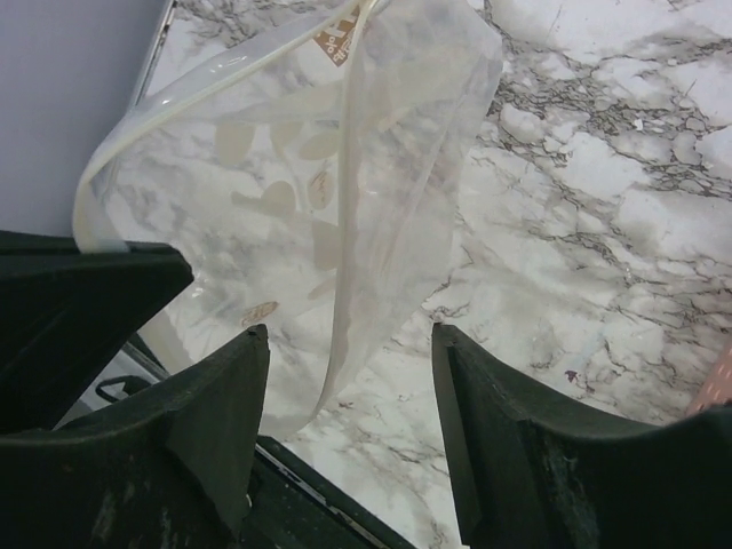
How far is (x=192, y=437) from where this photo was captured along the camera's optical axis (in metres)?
0.084

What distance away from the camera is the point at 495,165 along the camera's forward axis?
0.368m

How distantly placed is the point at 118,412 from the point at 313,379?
0.362 metres

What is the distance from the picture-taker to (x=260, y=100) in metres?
0.439

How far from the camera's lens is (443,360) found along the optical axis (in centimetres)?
12.6

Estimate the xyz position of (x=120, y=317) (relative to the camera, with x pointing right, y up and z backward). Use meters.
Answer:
(-0.082, -0.013, -0.146)

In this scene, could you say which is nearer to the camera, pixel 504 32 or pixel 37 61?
pixel 504 32

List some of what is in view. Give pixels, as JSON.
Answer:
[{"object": "zipper", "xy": [192, 98]}]

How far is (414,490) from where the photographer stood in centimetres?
40.3

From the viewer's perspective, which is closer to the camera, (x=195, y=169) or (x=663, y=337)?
(x=663, y=337)

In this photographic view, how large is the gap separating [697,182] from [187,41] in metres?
0.492

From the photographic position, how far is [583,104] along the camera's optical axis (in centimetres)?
34.3

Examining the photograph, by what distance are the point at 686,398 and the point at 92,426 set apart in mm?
383

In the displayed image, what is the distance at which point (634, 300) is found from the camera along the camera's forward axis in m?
0.336

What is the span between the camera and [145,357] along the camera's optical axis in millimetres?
513

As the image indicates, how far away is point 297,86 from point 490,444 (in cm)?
41.5

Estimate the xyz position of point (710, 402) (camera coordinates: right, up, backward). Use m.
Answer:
(0.241, -0.088, -0.313)
